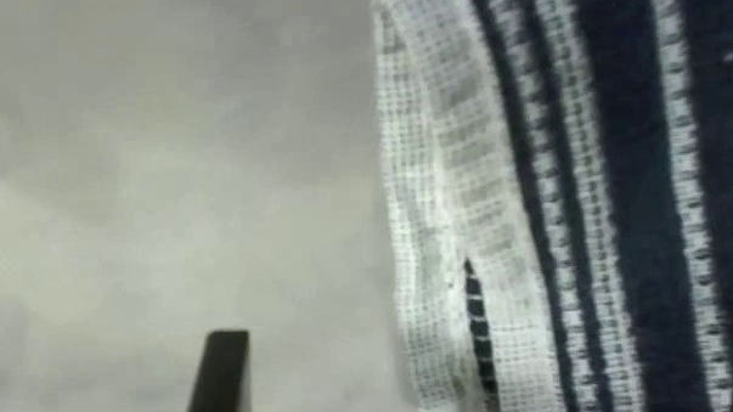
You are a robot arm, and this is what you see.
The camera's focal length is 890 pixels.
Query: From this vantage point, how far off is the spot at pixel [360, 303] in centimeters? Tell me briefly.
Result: Maybe 21.7 cm.
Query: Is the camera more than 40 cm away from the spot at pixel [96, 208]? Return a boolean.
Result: False
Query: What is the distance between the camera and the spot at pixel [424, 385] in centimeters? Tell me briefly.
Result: Somewhere near 21.8 cm.
